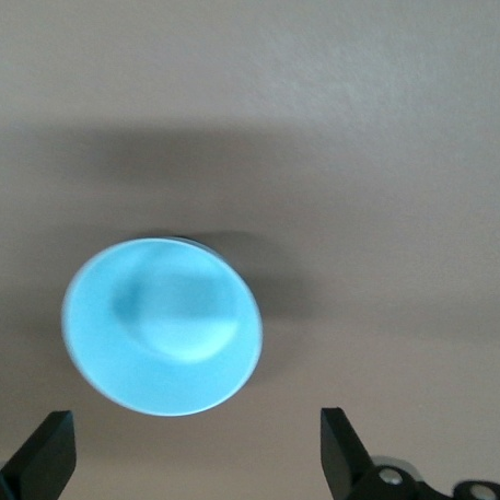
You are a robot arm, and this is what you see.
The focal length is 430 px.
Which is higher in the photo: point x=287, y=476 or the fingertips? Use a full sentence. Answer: The fingertips are higher in the photo.
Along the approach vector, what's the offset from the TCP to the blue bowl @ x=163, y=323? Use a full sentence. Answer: The axial distance from the jaws to the blue bowl @ x=163, y=323 is 5.8 in.
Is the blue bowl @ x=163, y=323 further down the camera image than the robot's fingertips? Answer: No.
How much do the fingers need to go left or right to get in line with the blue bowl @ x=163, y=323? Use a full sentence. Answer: The left/right gap between the gripper fingers and the blue bowl @ x=163, y=323 measures 1.3 in left.
